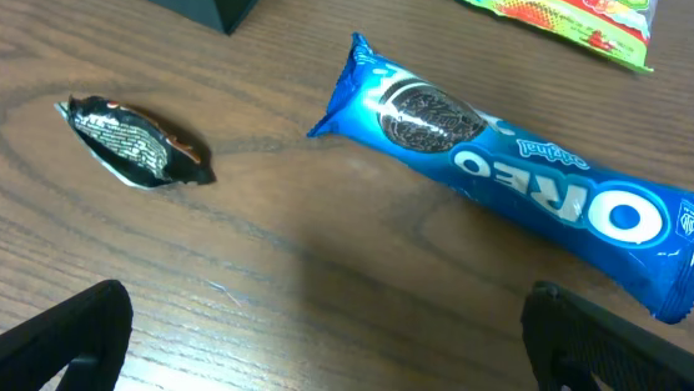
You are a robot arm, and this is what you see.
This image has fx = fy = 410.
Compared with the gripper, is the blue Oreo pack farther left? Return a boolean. false
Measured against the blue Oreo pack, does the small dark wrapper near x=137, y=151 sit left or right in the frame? left
